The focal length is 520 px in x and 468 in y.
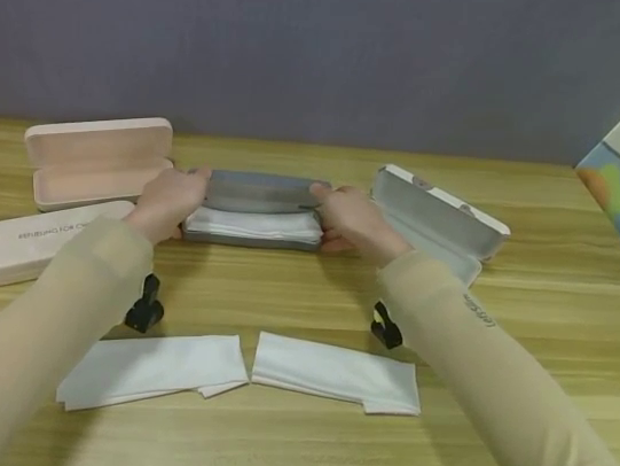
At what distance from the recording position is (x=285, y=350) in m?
0.494

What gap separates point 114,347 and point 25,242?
146 mm

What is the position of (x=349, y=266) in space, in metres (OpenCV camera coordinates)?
(0.042, 0.040, 0.580)

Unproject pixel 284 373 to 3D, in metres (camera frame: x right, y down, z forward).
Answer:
(-0.024, 0.141, 0.477)

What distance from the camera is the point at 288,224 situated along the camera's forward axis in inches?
23.32

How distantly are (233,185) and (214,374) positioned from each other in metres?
0.236

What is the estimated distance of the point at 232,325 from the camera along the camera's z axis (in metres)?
0.494

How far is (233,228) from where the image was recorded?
56.0cm

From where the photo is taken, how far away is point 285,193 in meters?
0.597

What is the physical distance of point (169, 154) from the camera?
0.621 meters

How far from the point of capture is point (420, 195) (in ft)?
1.960

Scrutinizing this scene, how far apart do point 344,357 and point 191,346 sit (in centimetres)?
14.4

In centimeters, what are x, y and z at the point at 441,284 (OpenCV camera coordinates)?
(10.1, 4.4, 41.9)

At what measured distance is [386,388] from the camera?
485 mm

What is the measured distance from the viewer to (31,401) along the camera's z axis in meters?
0.299

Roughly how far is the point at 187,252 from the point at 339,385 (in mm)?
215
